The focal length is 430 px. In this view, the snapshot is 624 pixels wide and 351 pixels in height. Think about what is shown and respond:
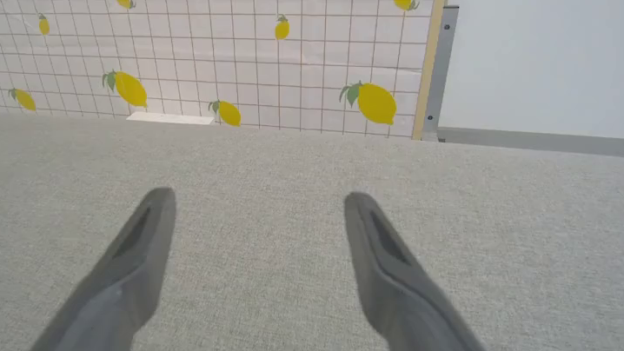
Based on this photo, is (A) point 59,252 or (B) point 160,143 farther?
(B) point 160,143

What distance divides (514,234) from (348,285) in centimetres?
12.5

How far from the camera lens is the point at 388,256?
8.9cm

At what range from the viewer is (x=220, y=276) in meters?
0.254

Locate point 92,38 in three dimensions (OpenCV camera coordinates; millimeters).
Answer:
(-511, -322, 931)

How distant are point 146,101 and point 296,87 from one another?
37.7cm

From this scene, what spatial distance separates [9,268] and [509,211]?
1.125 ft

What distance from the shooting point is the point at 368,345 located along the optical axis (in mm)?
221

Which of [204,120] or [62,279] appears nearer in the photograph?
[62,279]

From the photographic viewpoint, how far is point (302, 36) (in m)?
0.872

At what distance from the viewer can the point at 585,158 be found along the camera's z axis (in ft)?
1.409

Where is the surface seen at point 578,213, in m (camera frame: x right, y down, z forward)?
(0.187, 0.027, 0.334)

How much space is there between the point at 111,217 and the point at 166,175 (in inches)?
2.60

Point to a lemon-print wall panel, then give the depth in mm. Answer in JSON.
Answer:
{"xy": [209, 26], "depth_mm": 886}

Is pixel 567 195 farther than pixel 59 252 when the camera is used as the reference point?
Yes

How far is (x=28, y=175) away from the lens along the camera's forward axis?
13.56 inches

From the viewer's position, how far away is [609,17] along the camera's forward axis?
91.6 cm

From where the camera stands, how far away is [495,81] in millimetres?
1014
